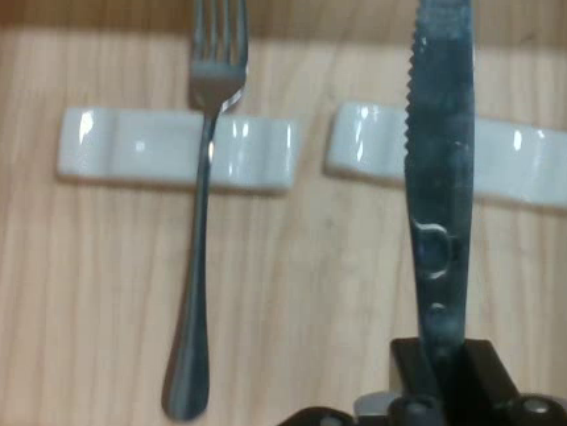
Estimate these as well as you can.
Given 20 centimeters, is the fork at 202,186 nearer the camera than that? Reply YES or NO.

NO

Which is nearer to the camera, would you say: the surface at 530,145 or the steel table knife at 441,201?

the steel table knife at 441,201

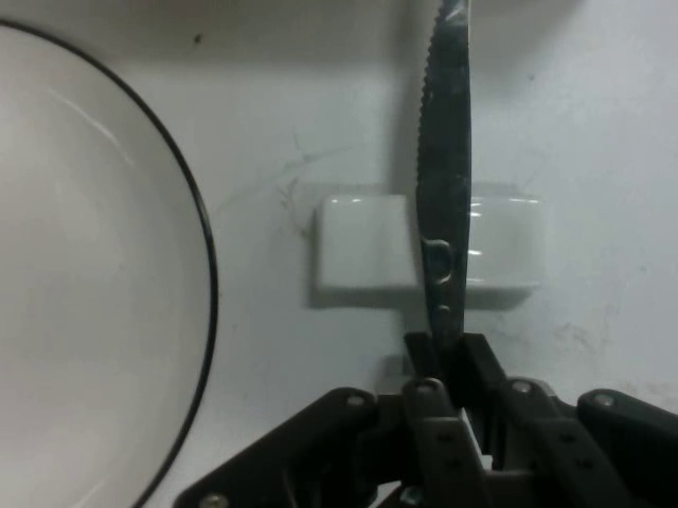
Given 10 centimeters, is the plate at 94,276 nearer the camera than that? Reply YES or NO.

NO

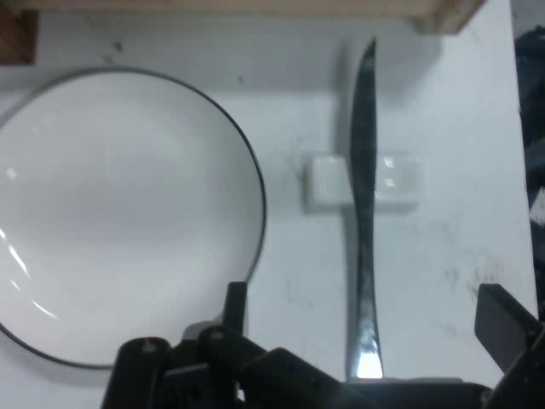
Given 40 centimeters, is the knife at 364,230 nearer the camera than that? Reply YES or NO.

YES

